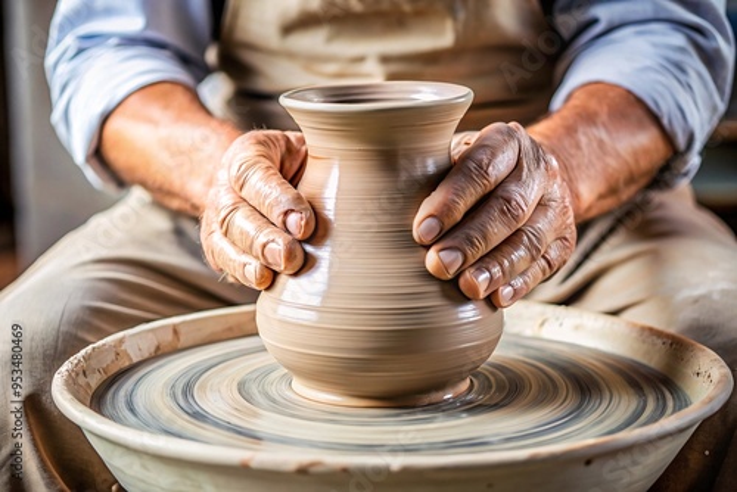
Estimate how far from the lens the clay vase is. -> 1021 millimetres
Tell me the distance from the viewpoint to the pottery wheel. -> 1016 millimetres
Quick one: depth of the surface at (416,385)? -> 1035 millimetres
Checking: how far is the surface at (87,282) from my camera right now? -> 1289 millimetres
